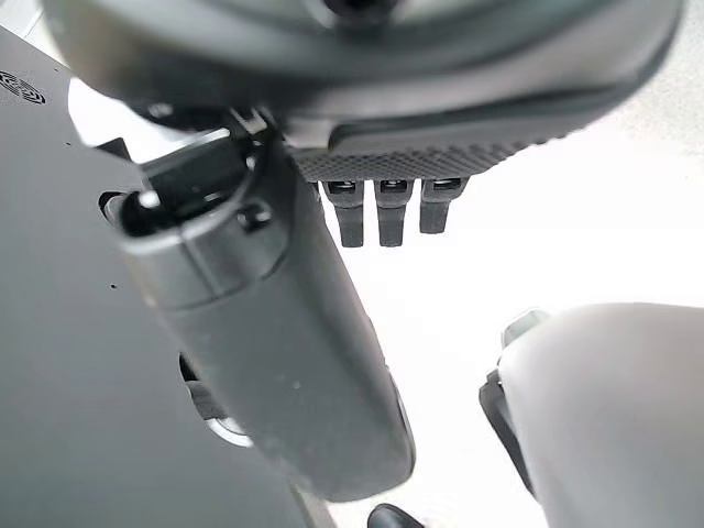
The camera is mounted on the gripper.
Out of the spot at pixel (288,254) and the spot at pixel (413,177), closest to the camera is the spot at pixel (288,254).
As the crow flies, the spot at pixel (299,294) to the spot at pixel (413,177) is 5 centimetres.
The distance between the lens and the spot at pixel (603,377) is 14 centimetres.
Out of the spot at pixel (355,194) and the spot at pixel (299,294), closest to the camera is the spot at pixel (299,294).
